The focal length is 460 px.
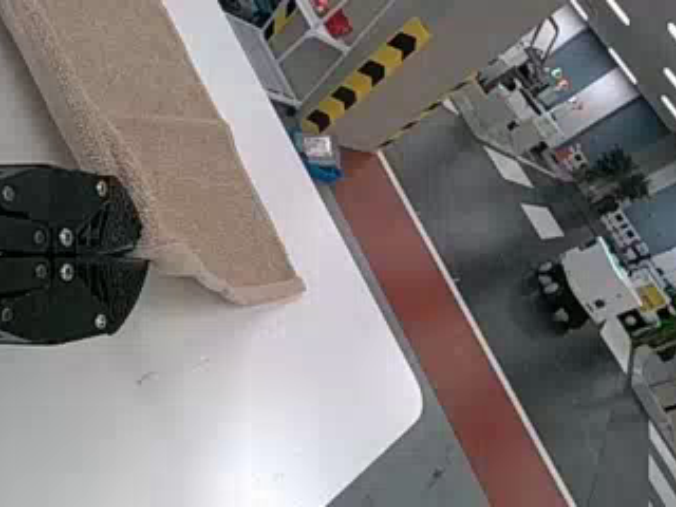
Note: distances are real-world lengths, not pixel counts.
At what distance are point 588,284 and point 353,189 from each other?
299.3 centimetres

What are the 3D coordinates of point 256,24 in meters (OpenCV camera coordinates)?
(-0.485, -1.360, 2.669)

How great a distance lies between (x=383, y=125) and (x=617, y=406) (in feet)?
12.46

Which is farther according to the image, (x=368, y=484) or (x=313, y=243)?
(x=368, y=484)

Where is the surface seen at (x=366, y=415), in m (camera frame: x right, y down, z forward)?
(0.026, 0.154, 0.442)

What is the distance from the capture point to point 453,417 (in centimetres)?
218.7

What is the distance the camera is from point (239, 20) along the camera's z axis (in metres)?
2.45

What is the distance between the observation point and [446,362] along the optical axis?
7.942 feet

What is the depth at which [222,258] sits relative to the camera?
380 millimetres

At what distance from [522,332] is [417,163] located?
155.0 centimetres

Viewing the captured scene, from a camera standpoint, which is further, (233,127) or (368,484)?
(368,484)

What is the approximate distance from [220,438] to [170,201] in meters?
0.19

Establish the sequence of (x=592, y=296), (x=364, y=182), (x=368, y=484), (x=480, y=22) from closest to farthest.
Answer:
(x=368, y=484) < (x=480, y=22) < (x=364, y=182) < (x=592, y=296)

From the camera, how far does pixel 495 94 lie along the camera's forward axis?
6.65 m

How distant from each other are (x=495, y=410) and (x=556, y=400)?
1.13 metres

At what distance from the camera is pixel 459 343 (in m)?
2.66

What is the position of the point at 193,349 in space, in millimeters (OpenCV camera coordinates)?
(-107, 71, 331)

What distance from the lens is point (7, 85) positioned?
315mm

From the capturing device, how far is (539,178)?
910.3 centimetres

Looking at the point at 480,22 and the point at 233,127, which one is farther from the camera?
the point at 480,22

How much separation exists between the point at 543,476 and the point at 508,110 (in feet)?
17.15

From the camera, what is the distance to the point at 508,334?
3353 millimetres

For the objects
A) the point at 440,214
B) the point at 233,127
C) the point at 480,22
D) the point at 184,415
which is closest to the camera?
the point at 184,415
